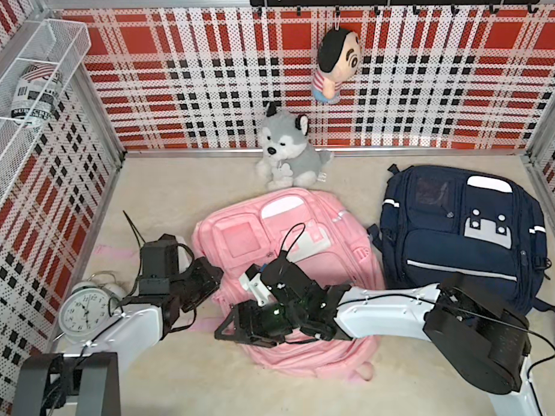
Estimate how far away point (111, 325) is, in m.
0.55
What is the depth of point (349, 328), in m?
0.66
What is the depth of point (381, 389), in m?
0.84
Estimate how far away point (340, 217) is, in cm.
103.9
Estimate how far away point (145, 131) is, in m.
1.24
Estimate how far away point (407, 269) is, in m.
0.95
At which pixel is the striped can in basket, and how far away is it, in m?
(35, 97), 0.748 m
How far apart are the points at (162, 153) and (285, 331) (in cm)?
74.5
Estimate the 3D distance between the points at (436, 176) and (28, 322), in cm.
96.1
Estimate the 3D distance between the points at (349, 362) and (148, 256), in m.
0.41
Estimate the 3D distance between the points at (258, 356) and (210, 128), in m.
0.66
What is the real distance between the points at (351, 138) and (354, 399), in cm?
71.3
